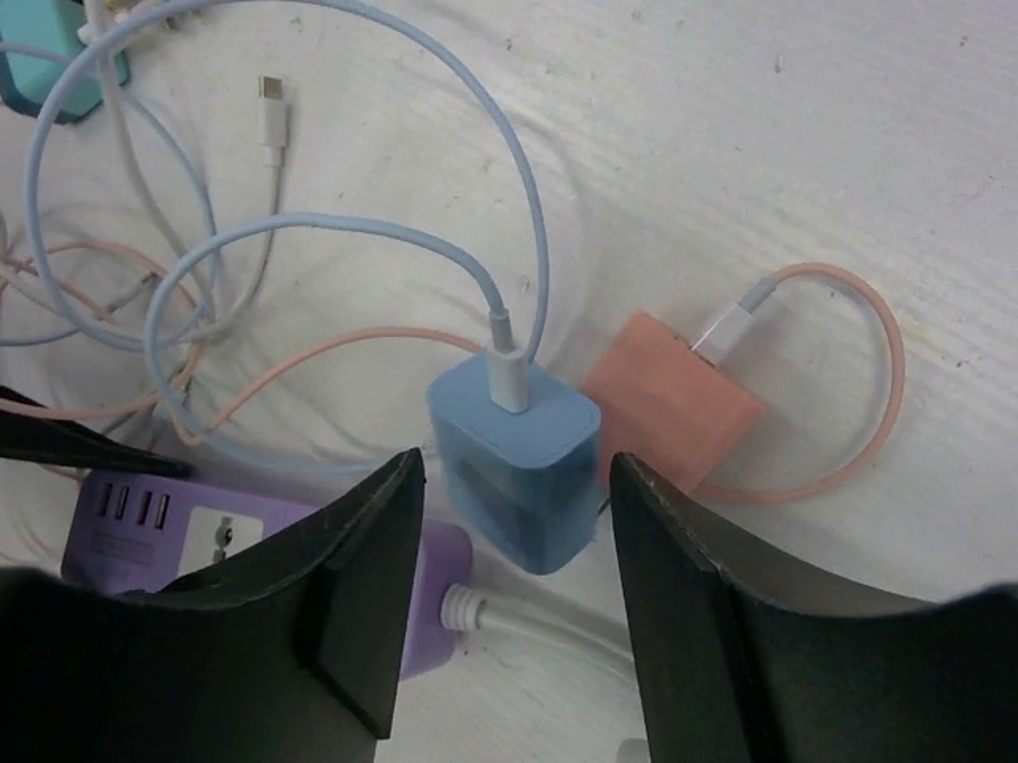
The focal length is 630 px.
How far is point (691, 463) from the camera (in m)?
0.162
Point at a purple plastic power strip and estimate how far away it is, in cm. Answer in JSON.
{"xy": [147, 531], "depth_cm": 23.0}
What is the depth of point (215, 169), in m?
0.244
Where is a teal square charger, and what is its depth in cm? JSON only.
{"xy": [520, 469], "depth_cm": 13.1}
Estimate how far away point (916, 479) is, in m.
0.165
